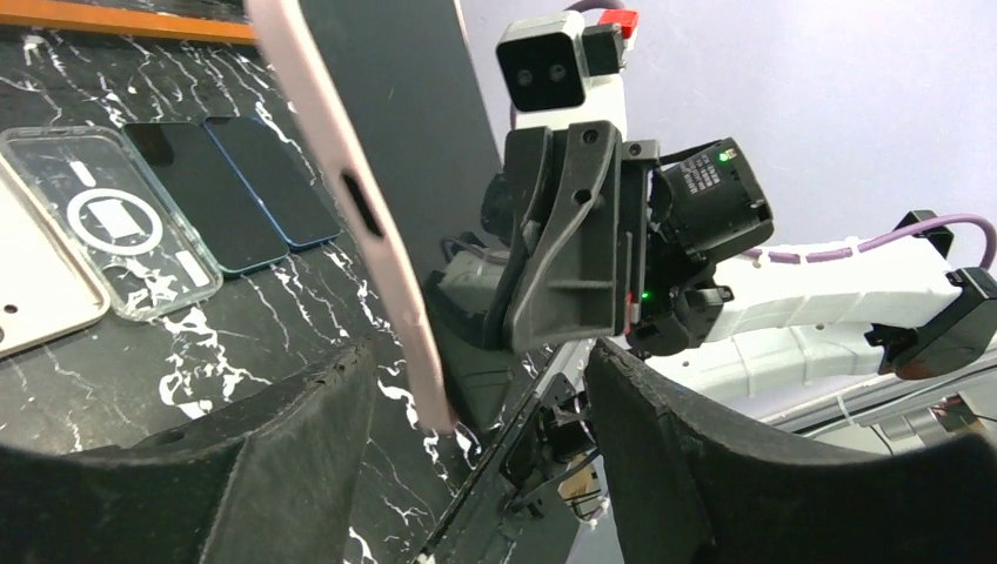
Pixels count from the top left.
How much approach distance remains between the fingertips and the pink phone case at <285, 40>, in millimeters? 19 millimeters
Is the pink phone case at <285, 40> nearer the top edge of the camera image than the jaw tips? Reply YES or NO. YES
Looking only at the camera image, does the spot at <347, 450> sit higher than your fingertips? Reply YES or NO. NO
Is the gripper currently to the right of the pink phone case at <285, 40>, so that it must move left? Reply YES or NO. YES
